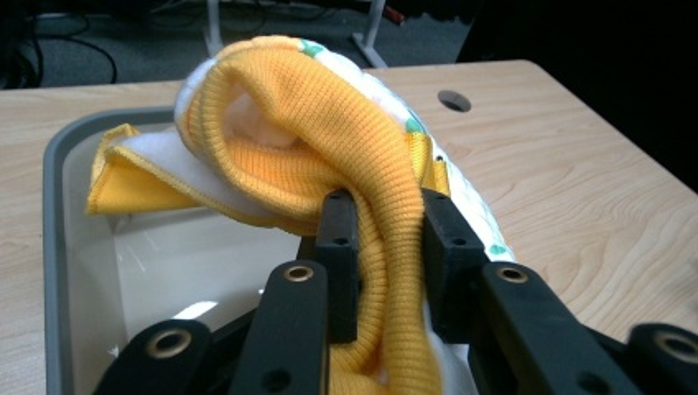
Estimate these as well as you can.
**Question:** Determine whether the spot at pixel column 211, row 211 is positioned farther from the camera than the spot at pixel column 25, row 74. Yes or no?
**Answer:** no

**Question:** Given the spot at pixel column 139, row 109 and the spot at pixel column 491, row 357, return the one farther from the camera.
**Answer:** spot at pixel column 139, row 109

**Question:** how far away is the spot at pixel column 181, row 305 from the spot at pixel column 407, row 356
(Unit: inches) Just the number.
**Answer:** 8.0

